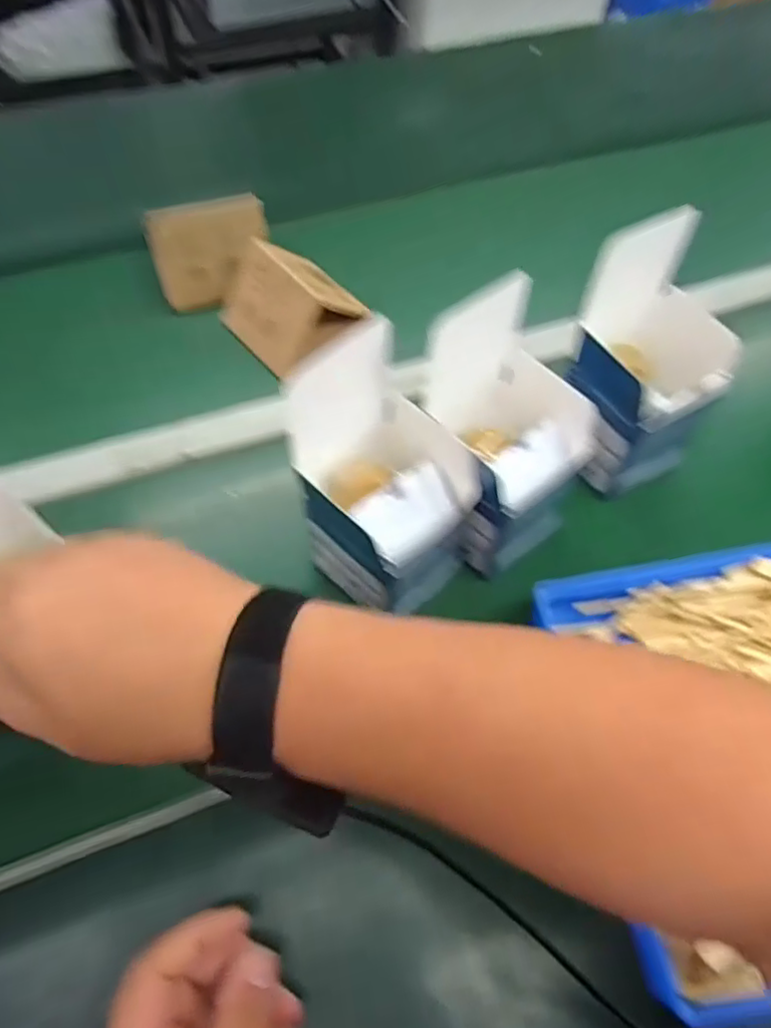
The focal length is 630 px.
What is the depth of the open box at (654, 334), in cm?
46.9
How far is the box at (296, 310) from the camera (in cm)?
57.1
